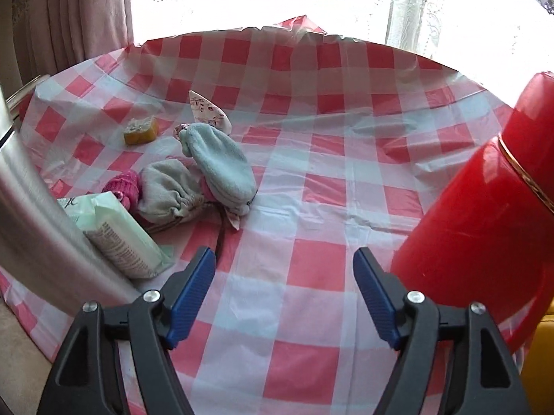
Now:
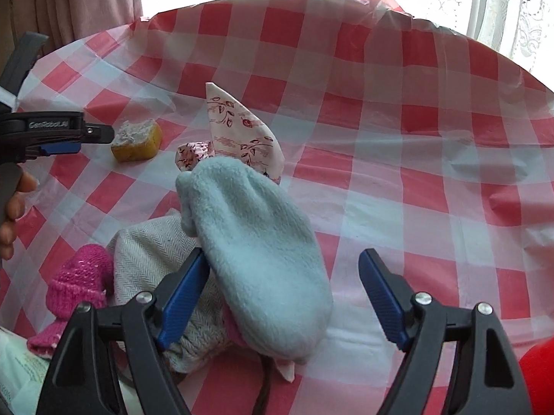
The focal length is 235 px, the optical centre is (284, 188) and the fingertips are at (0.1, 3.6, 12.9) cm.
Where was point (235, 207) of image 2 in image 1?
[207, 142]
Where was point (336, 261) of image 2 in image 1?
[263, 178]
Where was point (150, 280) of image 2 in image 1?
[165, 178]
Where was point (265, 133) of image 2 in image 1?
[222, 113]
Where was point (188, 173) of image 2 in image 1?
[184, 130]
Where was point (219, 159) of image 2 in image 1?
[199, 123]
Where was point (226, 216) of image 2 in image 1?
[204, 145]
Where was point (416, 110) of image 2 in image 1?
[327, 97]
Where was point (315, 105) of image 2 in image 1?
[258, 102]
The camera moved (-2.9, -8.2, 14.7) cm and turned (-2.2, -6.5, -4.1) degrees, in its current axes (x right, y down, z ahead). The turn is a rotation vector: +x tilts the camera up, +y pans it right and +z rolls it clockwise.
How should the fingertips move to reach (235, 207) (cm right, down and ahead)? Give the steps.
Same point in image 1: (207, 142)
Lens distortion: too large to triangulate
Estimated depth ≈ 12.3 cm
Right of the camera = (x - centre x) · depth / focal length = (235 - 284) · 12.3 / 235 = -2.6 cm
Down from the camera = (y - centre y) · depth / focal length = (207 - 188) · 12.3 / 235 = 1.0 cm
From the fingertips = (right, down, depth) - fingertips = (-2.6, 1.0, 12.3) - (0.1, 3.6, 12.9) = (-2.7, -2.6, -0.6) cm
Between the fingers? no
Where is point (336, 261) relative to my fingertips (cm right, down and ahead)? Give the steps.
Same point in image 1: (263, 178)
Lens distortion: small
Without the rotation = (263, 178) rotated by (2.2, 6.5, 4.1) degrees = (291, 168)
Parallax in y = 168 - 261 = -93 px
Pixels from centre = 168 - 188 = -20 px
Depth = (focal length · move down - pixels from centre · move ahead) / parallax = (235 · (-8.2) - (-20) · 14.7) / (-93) = (-1927 - (-294)) / (-93) = -1633 / (-93) = 17.6 cm
Right of the camera ≈ 4.1 cm
Down from the camera ≈ 5.8 cm
From the fingertips = (right, down, depth) - fingertips = (4.1, 5.8, 17.6) - (0.1, 3.6, 12.9) = (4.0, 2.2, 4.7) cm
Between the fingers? no
